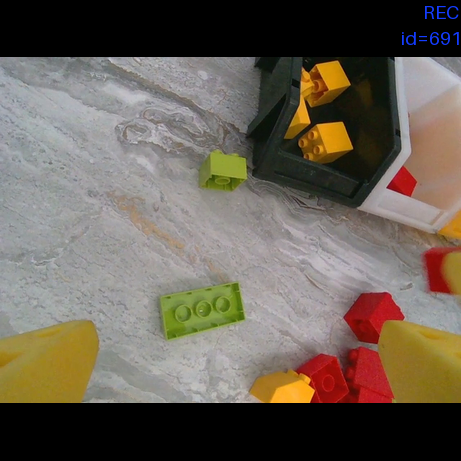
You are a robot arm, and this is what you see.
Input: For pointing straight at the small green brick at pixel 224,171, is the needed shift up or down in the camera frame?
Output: Up.
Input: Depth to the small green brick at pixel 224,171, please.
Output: 22.7 centimetres.
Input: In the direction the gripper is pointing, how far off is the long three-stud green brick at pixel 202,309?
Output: 10.2 centimetres.
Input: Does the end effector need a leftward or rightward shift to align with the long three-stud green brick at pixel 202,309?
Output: Left.
